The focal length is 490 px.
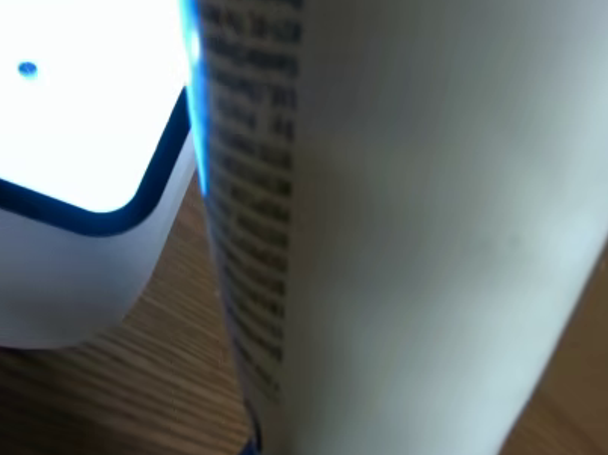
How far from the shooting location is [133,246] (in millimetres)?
140

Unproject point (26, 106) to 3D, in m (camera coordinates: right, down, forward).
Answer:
(-0.067, -0.030, 0.126)

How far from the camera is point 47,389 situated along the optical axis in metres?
0.178

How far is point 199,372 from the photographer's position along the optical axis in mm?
215

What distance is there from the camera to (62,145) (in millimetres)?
130

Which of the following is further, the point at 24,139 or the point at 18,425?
the point at 18,425

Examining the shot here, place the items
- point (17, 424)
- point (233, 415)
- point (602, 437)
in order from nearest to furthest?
point (17, 424), point (233, 415), point (602, 437)

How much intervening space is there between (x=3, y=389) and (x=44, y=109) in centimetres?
9.7

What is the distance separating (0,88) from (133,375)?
0.117 m

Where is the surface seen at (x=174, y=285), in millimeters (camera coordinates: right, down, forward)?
(-55, 25, 218)

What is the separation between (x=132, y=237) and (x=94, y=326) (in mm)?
35

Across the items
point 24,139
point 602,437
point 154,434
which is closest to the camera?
point 24,139

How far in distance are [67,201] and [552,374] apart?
42.0cm

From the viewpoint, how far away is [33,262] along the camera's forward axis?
0.132 m

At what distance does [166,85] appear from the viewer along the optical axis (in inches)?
5.66

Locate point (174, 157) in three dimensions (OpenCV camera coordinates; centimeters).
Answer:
(-3.7, -2.1, 14.7)

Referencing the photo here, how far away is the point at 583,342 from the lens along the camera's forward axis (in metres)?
0.363

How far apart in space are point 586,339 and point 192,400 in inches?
11.92

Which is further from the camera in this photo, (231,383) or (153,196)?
(231,383)

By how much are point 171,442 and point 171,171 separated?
0.377 feet

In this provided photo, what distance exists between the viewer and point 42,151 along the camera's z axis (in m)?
0.127

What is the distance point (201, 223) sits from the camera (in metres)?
0.233

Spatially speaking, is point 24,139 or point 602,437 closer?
point 24,139
